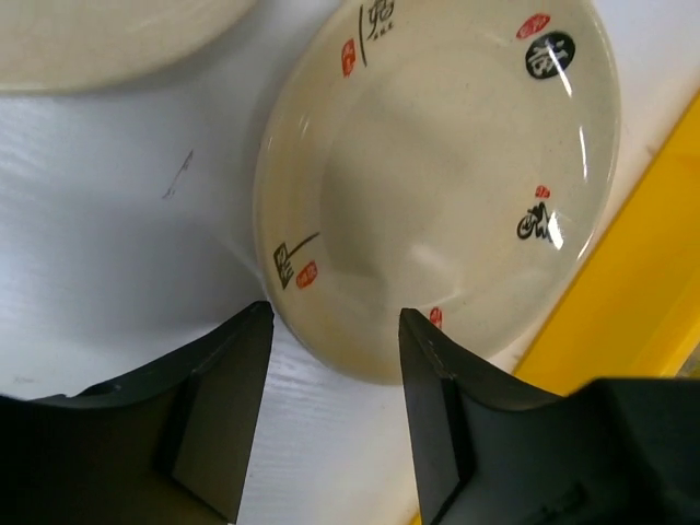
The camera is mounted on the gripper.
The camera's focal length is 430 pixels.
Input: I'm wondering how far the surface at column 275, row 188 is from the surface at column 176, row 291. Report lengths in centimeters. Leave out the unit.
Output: 4.5
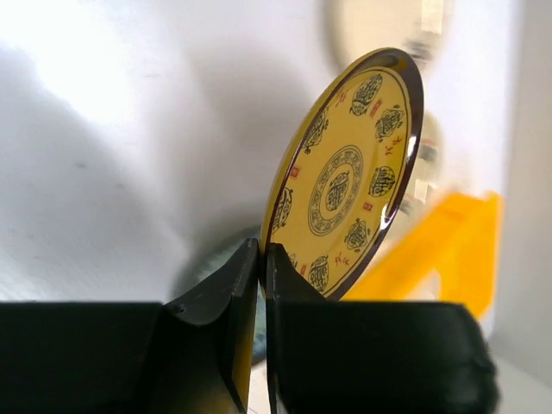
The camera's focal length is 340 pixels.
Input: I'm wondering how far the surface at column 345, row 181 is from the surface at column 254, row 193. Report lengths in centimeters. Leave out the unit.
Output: 10.7
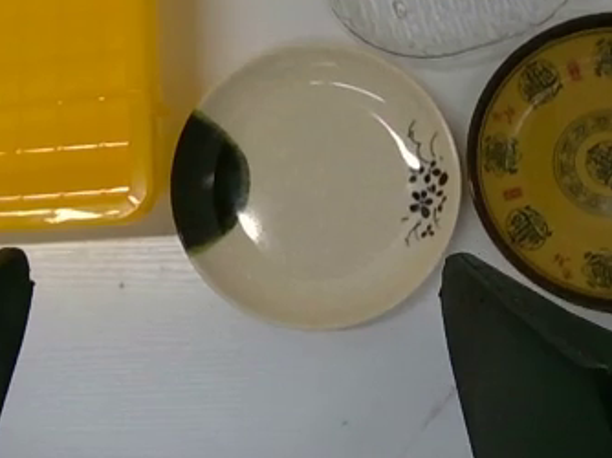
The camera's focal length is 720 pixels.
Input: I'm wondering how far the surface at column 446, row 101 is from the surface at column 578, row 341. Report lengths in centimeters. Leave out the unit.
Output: 30.7
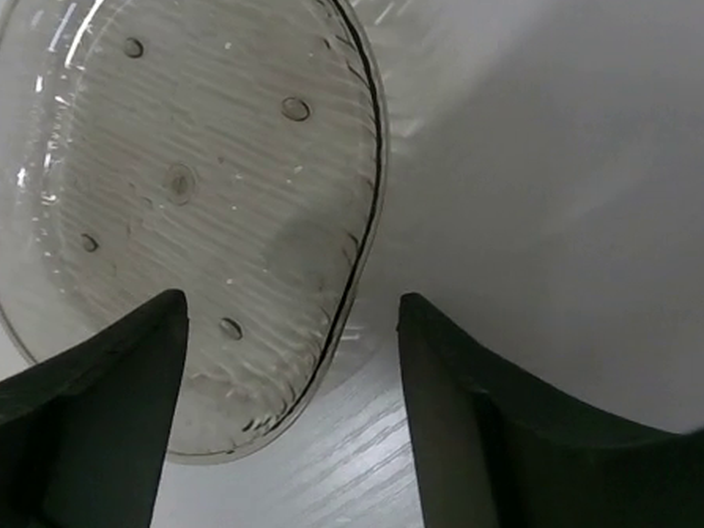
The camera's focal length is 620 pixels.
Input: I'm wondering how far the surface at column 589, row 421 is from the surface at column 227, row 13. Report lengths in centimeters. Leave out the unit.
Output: 14.3
